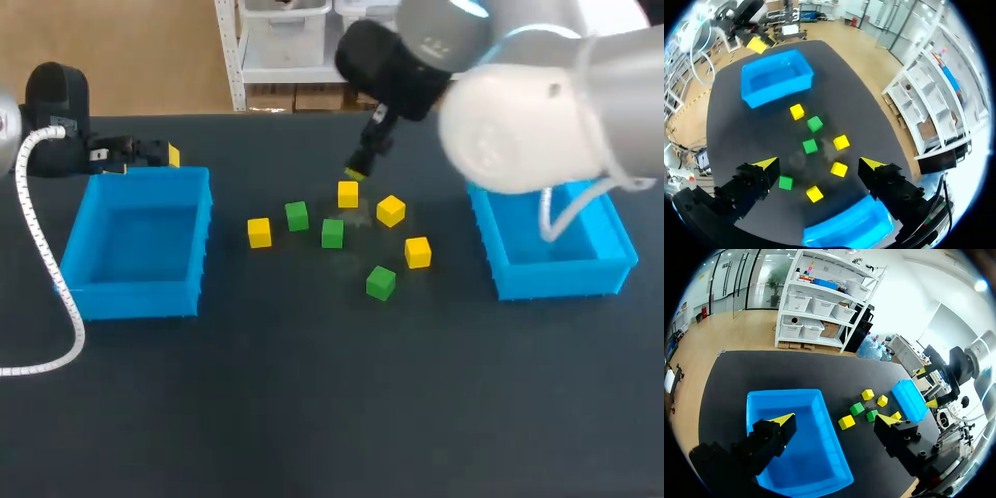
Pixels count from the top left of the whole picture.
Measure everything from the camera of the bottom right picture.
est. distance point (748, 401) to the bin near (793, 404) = 11.8 cm
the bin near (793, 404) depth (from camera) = 25.6 cm
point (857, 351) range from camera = 209.9 cm
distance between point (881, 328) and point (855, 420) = 263.2 cm
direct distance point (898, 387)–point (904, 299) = 269.5 cm
